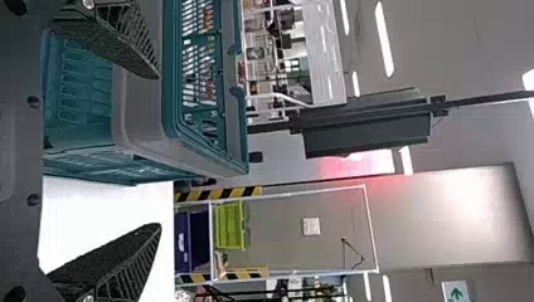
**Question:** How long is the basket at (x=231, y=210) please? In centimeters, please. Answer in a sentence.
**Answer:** The length of the basket at (x=231, y=210) is about 29.8 cm.

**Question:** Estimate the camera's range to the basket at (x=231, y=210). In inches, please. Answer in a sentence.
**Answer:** The basket at (x=231, y=210) lies at roughly 76.2 in from the camera.

